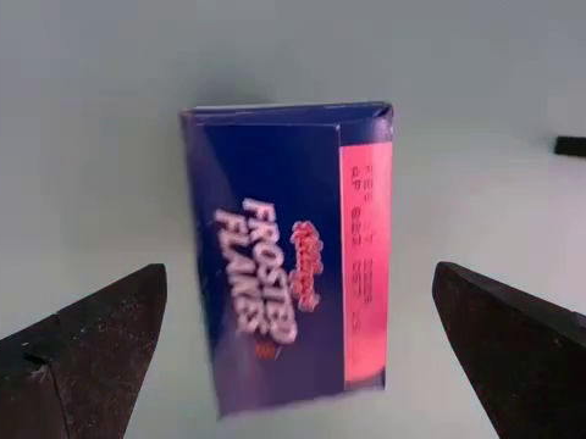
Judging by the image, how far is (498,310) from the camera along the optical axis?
0.279ft

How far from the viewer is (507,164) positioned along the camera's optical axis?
22.4cm

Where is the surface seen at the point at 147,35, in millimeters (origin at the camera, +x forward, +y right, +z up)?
(172, -63, 79)

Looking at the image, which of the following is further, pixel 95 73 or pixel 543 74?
pixel 543 74

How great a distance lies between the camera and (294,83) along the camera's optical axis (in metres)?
0.190

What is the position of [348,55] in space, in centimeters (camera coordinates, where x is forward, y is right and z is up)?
(19.2, 2.6, 7.8)

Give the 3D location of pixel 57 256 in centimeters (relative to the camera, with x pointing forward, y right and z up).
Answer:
(18.5, -10.9, -1.7)

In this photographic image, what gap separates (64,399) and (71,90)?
148 millimetres

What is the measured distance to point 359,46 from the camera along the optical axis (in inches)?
7.58

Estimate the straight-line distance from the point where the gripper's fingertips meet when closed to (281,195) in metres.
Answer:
0.026

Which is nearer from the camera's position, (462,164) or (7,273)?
(7,273)

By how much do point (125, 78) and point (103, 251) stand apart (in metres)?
0.080

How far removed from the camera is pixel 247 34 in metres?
0.180

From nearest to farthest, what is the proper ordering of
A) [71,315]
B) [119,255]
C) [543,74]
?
[71,315] → [119,255] → [543,74]

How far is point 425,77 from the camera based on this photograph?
0.203m

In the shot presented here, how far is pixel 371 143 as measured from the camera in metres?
0.111

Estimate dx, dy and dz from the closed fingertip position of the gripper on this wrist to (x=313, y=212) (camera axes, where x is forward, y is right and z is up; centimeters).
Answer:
(0.2, -0.3, 1.9)

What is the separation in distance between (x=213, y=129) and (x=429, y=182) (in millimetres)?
146

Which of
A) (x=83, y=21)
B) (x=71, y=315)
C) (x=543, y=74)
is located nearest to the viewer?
(x=71, y=315)

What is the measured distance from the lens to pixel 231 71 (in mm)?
183

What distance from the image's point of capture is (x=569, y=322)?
0.247 ft

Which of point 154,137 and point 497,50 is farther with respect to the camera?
point 497,50

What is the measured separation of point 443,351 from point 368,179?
0.568 ft

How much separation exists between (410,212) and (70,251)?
0.171 m

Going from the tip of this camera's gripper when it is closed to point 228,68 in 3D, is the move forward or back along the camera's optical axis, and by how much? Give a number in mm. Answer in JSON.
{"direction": "forward", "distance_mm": 73}

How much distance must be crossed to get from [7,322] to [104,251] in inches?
2.22

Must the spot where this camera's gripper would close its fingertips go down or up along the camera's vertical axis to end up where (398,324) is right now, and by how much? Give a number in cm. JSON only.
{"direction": "down", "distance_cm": 4.3}
